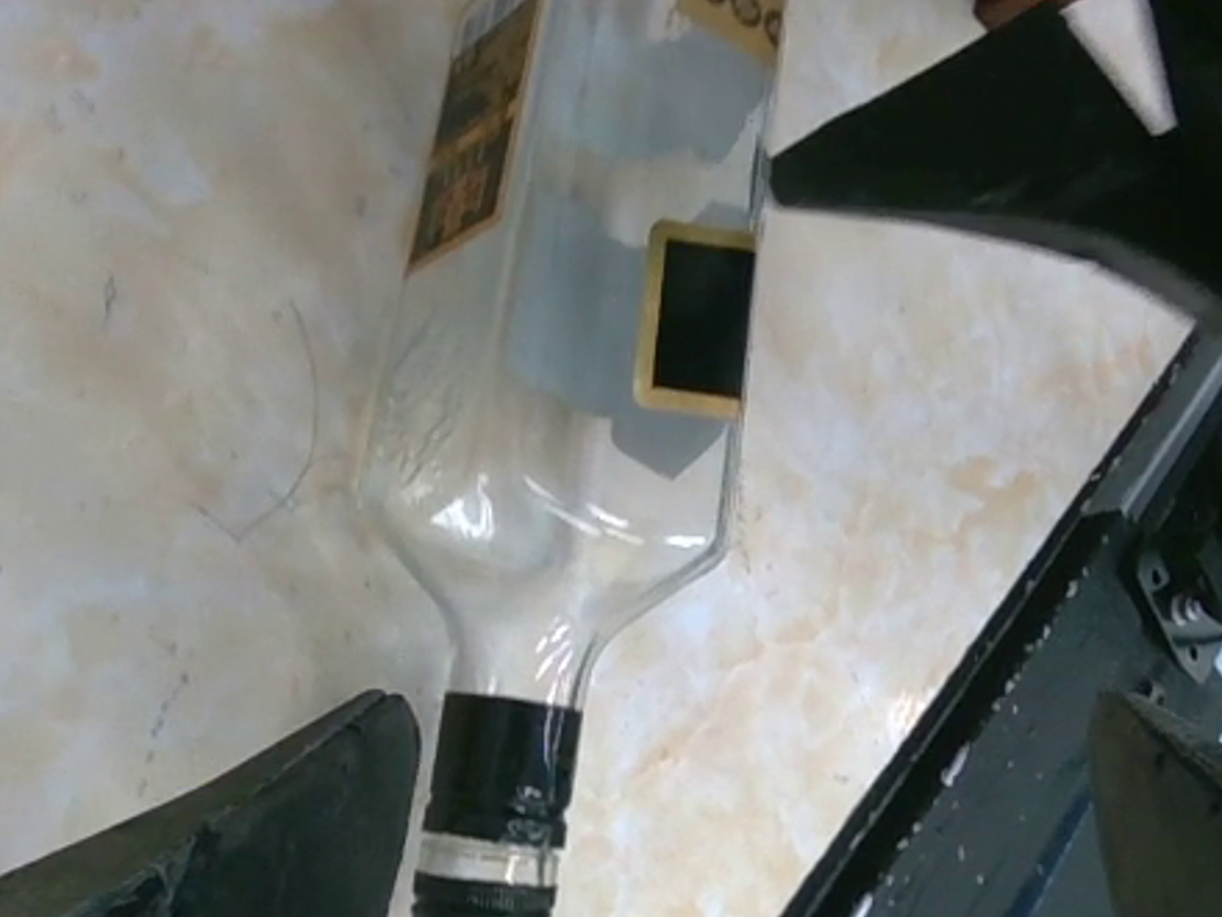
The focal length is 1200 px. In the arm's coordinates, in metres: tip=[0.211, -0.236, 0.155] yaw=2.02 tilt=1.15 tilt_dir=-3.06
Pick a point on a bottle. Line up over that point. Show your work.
Bottle: at (559, 398)
Where the gripper would land: (324, 730)
Gap right in the image ≈ 0.022 m
Gap up in the image ≈ 0.065 m
Image right, in the arm's axes = (cos(yaw), sin(yaw)) = (cos(2.02), sin(2.02)) = (-0.434, 0.901)
Image up, in the arm's axes = (-sin(yaw), cos(yaw)) = (-0.901, -0.434)
Move = gap right × image right + gap up × image up = 0.022 × (-0.434, 0.901) + 0.065 × (-0.901, -0.434) = (-0.068, -0.008) m
Target = tip + move = (0.211, -0.236) + (-0.068, -0.008) = (0.143, -0.244) m
Length of the move = √((-0.068)² + (-0.008)²) = 0.068 m
Lined up before the move (within 0.02 m)? 0.068 ≥ 0.02, so no
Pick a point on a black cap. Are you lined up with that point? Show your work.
Black cap: at (509, 743)
Where the gripper would land: (324, 730)
Gap right in the image ≈ 0.022 m
Gap up in the image ≈ -0.003 m
Image right, in the arm's axes = (cos(yaw), sin(yaw)) = (cos(2.02), sin(2.02)) = (-0.434, 0.901)
Image up, in the arm's axes = (-sin(yaw), cos(yaw)) = (-0.901, -0.434)
Move = gap right × image right + gap up × image up = 0.022 × (-0.434, 0.901) + (-0.003) × (-0.901, -0.434) = (-0.007, 0.021) m
Target = tip + move = (0.211, -0.236) + (-0.007, 0.021) = (0.204, -0.215) m
Length of the move = √((-0.007)² + 0.021²) = 0.022 m
Lined up (within 0.02 m)? 0.022 ≥ 0.02, so no
